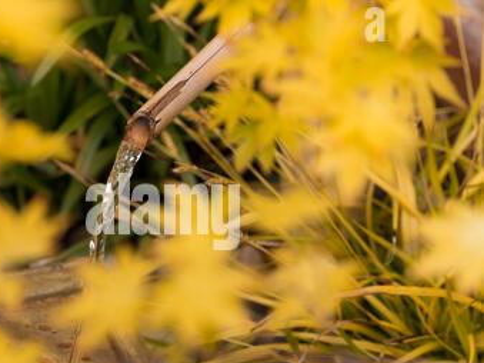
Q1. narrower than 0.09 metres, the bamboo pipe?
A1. yes

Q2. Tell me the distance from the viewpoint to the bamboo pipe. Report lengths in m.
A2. about 2.06 metres

